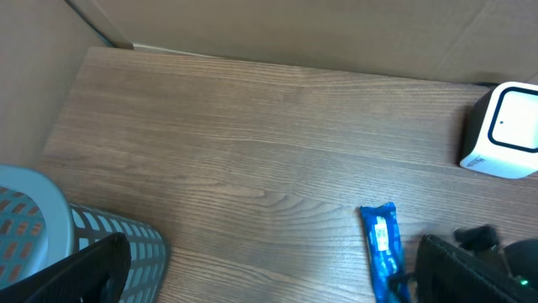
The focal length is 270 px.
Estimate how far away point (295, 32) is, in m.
0.483
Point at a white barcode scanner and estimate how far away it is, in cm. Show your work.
Pixel: (501, 133)
Endpoints: (498, 86), (498, 176)
Apparent span = 176 - 86 = 90 px
Actual span ≈ 13.9 cm
Distance from the camera = focal length × actual span / apparent span = 270 × 13.9 / 90 = 41.7 cm
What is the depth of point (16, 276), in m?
0.385
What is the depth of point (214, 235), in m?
0.466
